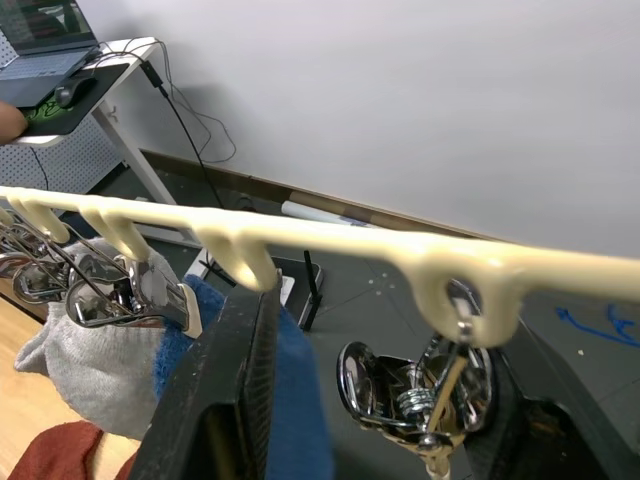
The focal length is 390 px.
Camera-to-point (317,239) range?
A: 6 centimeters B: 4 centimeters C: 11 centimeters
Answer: A
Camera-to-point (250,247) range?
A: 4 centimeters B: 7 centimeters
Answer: B
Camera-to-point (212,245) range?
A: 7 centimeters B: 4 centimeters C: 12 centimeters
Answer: A
